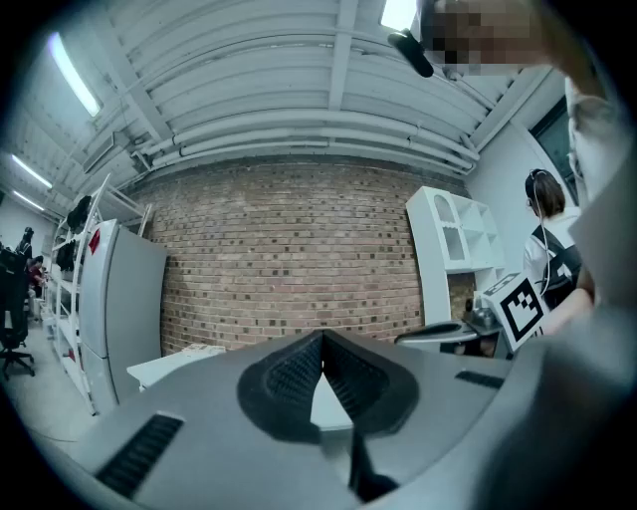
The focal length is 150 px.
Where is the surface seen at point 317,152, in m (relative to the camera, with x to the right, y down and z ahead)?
(-0.016, -1.098, 1.433)

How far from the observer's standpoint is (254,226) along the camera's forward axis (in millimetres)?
1154

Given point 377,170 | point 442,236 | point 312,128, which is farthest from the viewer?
point 377,170

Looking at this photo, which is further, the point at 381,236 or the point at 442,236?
the point at 381,236

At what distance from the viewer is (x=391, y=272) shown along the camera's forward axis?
1.108 metres

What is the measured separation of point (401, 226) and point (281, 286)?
113.2cm

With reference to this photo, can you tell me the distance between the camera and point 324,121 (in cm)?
106.5

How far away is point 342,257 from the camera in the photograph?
3.676ft

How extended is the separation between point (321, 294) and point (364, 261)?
41.1cm

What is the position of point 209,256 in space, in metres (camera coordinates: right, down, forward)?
(-0.886, 0.015, 1.064)

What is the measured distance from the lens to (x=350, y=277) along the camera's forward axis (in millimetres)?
1081

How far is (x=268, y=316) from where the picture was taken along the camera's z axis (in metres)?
0.975

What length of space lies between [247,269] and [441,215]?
1.514 meters

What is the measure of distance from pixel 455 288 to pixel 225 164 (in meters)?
2.636

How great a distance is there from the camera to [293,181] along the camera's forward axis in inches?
51.16

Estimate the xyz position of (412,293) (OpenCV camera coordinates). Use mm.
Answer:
(754, 310, 1068)

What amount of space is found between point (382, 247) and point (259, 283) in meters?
0.995

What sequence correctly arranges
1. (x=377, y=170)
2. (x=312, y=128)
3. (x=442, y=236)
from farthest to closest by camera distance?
(x=377, y=170) → (x=312, y=128) → (x=442, y=236)

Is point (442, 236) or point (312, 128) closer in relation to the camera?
point (442, 236)

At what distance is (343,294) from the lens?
1.046 metres

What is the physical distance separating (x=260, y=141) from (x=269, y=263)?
3.902 ft

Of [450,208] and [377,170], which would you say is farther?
[377,170]

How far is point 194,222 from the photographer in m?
1.139
